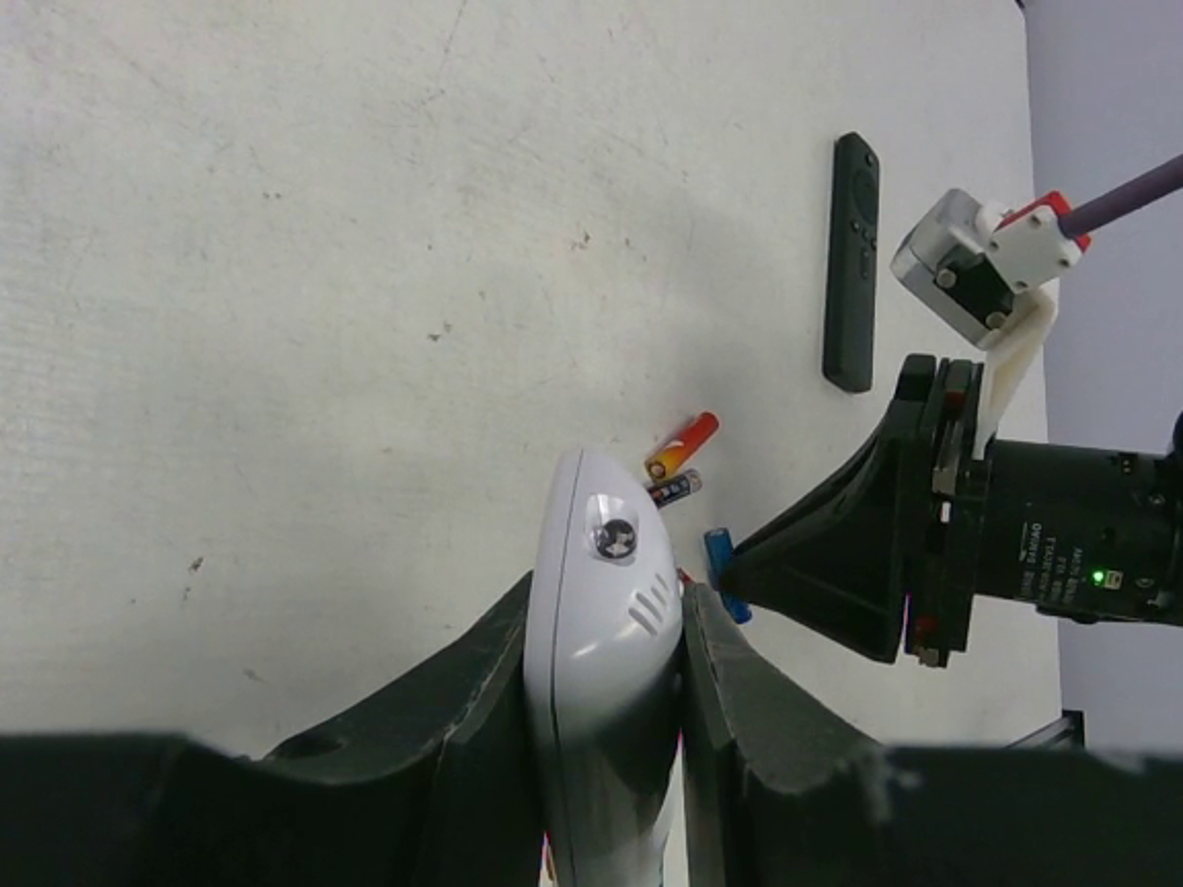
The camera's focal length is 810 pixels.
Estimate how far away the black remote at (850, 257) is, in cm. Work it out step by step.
Real size ~ 15.1 cm
Opposite edges: (846, 391), (855, 134)
Size in pixels = sqrt((855 - 846)**2 + (391 - 134)**2) = 257 px
Depth = focal length * real size / size in pixels = 810 * 15.1 / 257 = 47.6 cm
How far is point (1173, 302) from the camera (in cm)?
73.8
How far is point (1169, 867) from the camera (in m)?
0.03
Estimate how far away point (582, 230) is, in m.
0.30
